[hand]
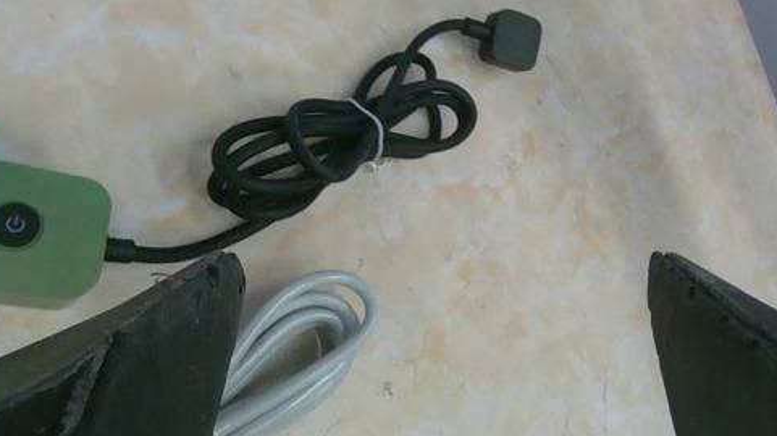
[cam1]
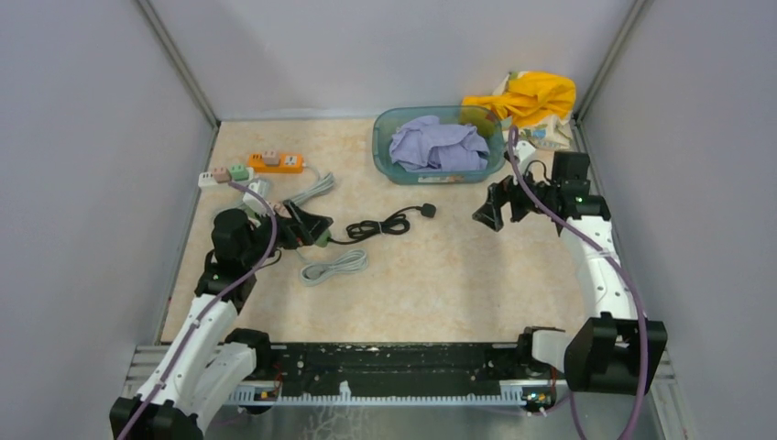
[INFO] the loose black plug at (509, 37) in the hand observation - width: 4.9 cm
